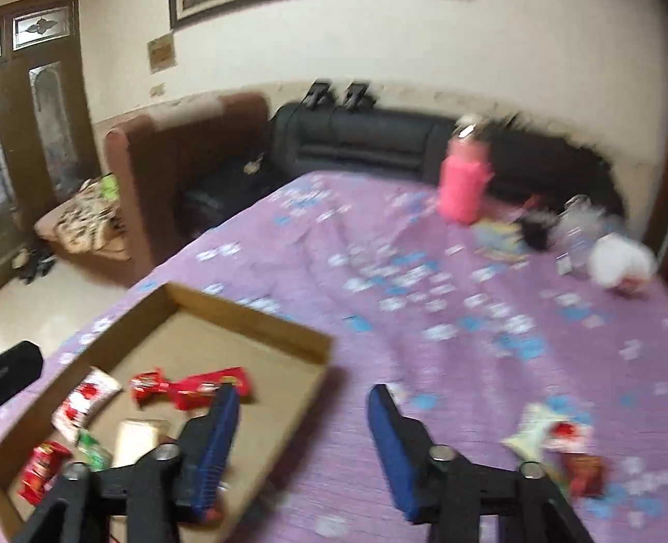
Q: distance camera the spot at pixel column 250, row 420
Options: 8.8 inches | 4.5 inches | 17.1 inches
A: 8.8 inches
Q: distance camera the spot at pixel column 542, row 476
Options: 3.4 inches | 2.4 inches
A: 2.4 inches
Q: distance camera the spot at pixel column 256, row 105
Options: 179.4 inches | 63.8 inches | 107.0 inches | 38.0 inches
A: 63.8 inches
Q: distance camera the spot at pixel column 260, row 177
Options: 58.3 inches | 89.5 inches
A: 58.3 inches
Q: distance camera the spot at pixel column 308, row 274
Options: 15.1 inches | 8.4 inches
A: 15.1 inches
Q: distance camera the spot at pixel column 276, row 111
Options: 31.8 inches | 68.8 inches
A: 68.8 inches
